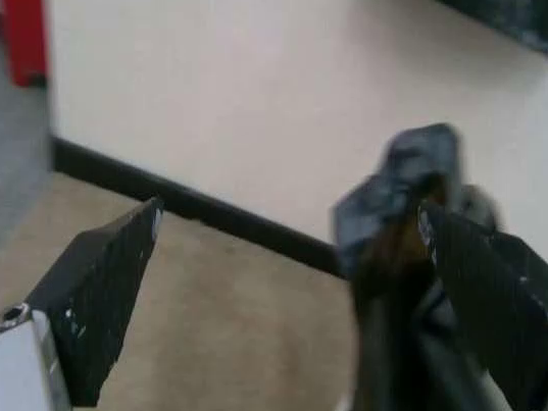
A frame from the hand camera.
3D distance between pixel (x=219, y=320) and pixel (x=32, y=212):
336mm
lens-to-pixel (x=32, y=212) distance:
523mm
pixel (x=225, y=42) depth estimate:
480mm
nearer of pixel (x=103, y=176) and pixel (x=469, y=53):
Pixel (x=469, y=53)
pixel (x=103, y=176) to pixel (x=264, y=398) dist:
405mm
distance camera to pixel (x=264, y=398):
482mm
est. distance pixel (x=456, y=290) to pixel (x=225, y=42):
443mm
